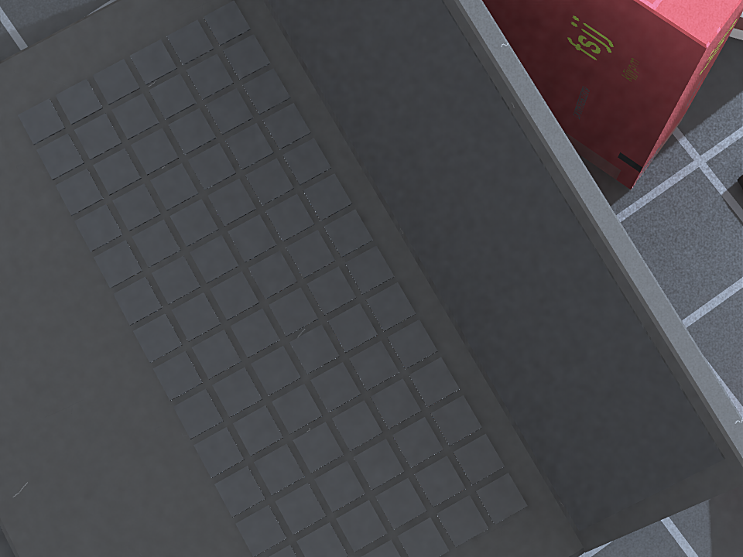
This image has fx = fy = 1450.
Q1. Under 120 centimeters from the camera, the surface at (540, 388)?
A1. Yes

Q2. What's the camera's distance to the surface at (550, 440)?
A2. 57.5 centimeters

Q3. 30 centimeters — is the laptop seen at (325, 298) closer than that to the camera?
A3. No

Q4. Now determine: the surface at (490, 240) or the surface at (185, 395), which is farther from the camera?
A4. The surface at (185, 395)

